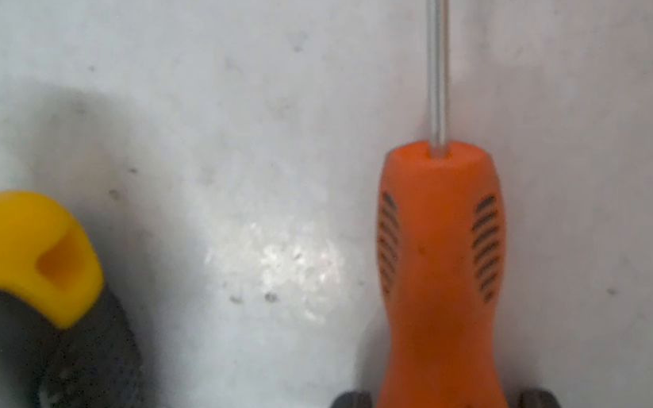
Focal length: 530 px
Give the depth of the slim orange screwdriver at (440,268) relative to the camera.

7.3 centimeters

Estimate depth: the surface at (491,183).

7.4 centimeters

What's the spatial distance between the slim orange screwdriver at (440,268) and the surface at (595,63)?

3.5 centimeters

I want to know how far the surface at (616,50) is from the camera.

6.7 centimeters

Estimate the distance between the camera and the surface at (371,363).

9.9 centimeters

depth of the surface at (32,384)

9.2 centimeters

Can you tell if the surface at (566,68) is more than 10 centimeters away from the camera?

No

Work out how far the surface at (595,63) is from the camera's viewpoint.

6.8 centimeters

